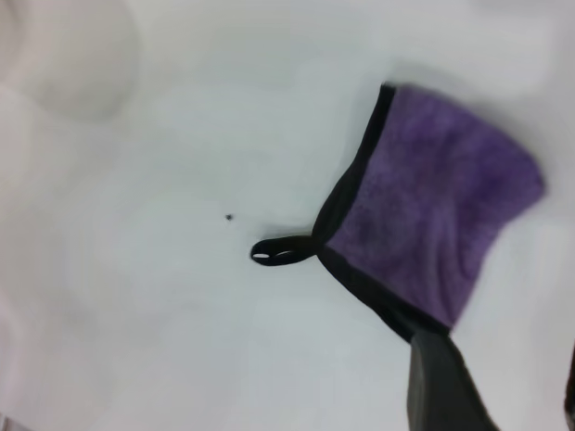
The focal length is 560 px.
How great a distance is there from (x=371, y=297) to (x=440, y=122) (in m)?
0.12

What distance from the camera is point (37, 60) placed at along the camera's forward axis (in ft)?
1.19

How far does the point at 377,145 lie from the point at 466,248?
0.257ft

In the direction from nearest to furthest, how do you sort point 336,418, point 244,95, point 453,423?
point 453,423
point 244,95
point 336,418

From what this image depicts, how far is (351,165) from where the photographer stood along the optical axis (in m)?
0.33

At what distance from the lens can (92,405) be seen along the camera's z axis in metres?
0.44

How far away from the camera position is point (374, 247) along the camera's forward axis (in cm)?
32.5

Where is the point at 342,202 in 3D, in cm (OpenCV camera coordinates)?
(3.2, -0.8, 32.9)

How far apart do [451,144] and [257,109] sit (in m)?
0.11

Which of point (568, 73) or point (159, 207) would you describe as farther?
point (159, 207)

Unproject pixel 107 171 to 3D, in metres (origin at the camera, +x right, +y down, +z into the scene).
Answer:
(-0.119, -0.029, 0.374)

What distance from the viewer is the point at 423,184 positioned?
30.4 cm

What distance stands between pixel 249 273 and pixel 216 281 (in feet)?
0.08

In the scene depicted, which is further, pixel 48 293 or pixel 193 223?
pixel 48 293

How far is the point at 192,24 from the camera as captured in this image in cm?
32.6

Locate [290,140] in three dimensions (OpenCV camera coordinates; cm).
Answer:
(0.2, -4.5, 33.4)

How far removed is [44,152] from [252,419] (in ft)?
0.77

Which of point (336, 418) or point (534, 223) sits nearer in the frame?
point (534, 223)

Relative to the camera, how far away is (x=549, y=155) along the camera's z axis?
11.79 inches

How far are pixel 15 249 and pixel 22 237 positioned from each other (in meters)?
0.01

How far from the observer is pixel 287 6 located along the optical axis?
309 mm

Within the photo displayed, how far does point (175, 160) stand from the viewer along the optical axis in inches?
14.10

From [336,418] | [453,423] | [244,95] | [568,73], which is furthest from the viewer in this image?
[336,418]
